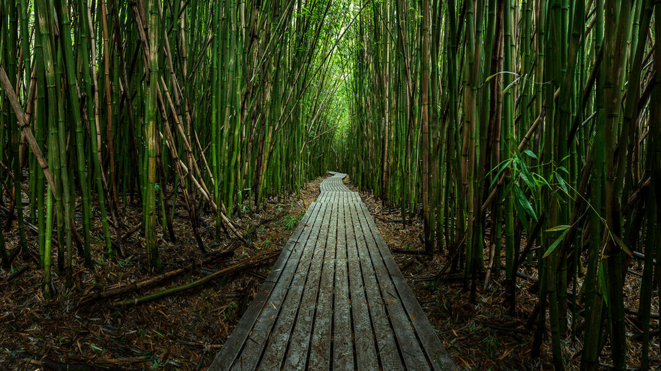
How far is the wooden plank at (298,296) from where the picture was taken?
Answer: 11.2 ft, roughly.
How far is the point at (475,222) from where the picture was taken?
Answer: 9.7 ft, roughly.
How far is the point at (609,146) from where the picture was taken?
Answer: 6.0 ft, roughly.
